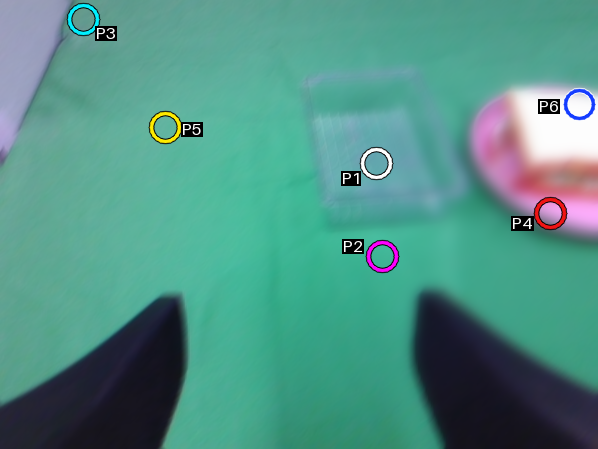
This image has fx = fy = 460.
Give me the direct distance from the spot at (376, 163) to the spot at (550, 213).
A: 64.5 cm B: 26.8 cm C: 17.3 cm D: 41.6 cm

C: 17.3 cm

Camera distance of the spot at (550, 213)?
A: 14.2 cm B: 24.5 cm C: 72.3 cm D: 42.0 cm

D: 42.0 cm

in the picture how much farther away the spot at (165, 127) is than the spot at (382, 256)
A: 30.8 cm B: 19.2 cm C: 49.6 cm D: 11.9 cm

D: 11.9 cm

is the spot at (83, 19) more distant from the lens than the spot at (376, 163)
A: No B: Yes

B: Yes

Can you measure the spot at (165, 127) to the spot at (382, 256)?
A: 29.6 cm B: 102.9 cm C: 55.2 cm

A: 29.6 cm

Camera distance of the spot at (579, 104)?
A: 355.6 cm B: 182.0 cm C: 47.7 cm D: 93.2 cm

C: 47.7 cm

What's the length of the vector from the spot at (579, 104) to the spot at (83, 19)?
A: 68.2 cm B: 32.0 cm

A: 68.2 cm

